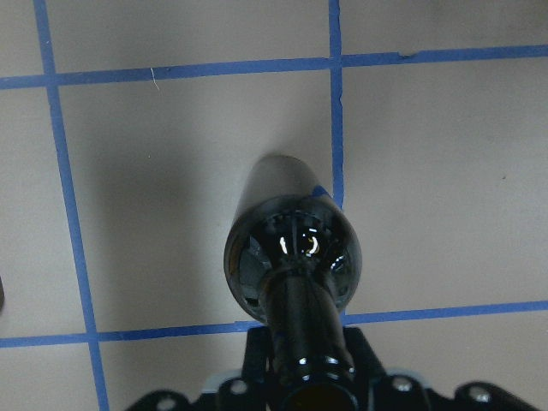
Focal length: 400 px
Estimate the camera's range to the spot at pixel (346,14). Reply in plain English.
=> From the viewpoint of this photo, the spot at pixel (346,14) is 13.0 in away.
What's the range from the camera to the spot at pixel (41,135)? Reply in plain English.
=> The camera sees the spot at pixel (41,135) at a depth of 13.5 in.
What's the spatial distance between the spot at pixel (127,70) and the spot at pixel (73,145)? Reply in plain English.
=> The spot at pixel (73,145) lies at a distance from the spot at pixel (127,70) of about 3.2 in.
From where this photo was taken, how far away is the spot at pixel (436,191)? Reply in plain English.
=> Relative to the camera, the spot at pixel (436,191) sits at a depth of 14.4 in.
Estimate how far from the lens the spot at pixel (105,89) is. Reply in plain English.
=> By my estimate, the spot at pixel (105,89) is 13.3 in from the camera.
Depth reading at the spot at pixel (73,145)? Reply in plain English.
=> The spot at pixel (73,145) lies at roughly 13.6 in from the camera.
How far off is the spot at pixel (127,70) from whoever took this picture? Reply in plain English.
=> The distance from the camera to the spot at pixel (127,70) comes out to 13.2 in.
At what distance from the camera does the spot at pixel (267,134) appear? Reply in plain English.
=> The range from the camera to the spot at pixel (267,134) is 13.8 in.
